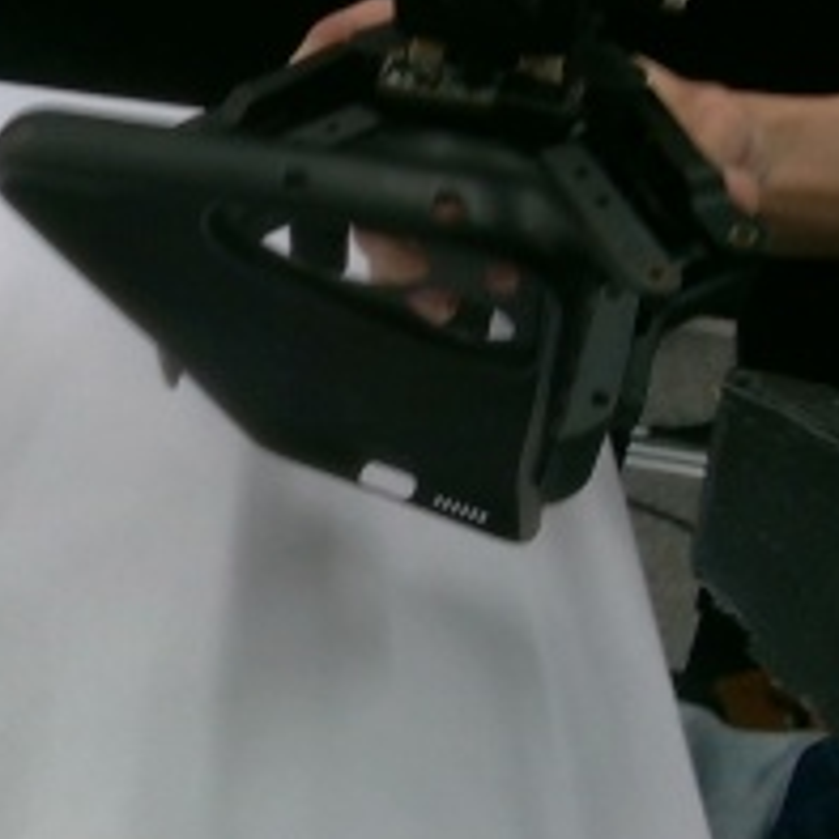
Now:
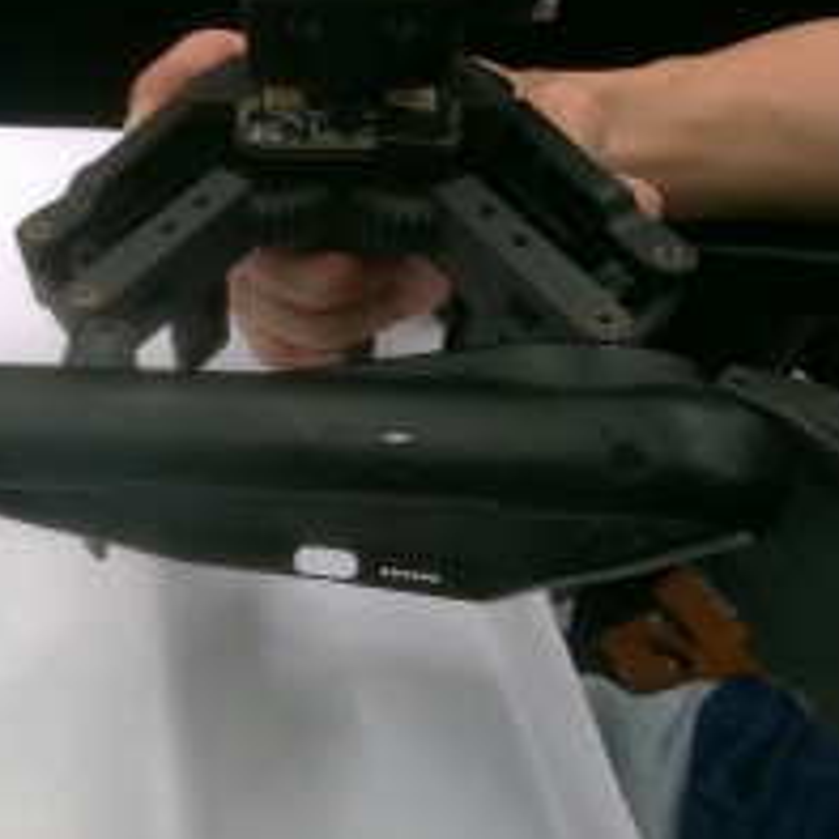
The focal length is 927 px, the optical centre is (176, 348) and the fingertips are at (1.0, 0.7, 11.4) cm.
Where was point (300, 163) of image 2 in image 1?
[426, 110]
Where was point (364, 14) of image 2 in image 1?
out of view
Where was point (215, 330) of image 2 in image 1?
[336, 258]
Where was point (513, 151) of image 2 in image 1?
[629, 132]
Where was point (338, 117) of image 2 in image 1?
[469, 74]
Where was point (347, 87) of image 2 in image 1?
[484, 49]
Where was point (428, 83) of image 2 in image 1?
[554, 53]
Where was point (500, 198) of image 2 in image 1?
[602, 168]
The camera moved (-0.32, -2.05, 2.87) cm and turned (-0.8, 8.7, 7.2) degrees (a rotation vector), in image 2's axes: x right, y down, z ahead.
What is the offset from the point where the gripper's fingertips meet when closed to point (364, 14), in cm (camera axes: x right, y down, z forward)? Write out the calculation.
Match in image 1: out of view, so can't triangulate
Estimated depth ≈ 17.6 cm
Right of the camera = (x − centre x) × depth ÷ focal length = (364 − 176) × 17.6 ÷ 927 = 3.6 cm
Down from the camera = (y − centre y) × depth ÷ focal length = (14 − 348) × 17.6 ÷ 927 = -6.3 cm
From the fingertips = (right, down, depth) − fingertips = (3.6, -6.3, 17.6) − (1.0, 0.7, 11.4) = (2.6, -7.0, 6.2) cm
Would the fingertips close on that exact spot? no
